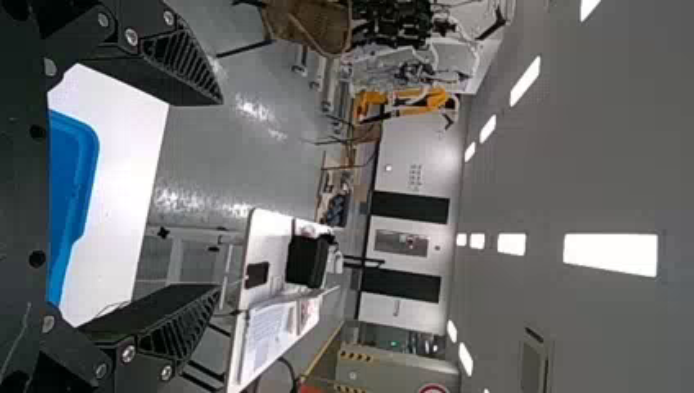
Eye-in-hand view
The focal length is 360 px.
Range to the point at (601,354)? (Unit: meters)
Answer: Approximately 2.55 meters
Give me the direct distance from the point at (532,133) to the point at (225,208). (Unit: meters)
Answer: Approximately 3.99 meters
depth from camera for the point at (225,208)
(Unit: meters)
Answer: Approximately 2.39 meters
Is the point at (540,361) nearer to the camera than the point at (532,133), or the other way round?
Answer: The point at (540,361)
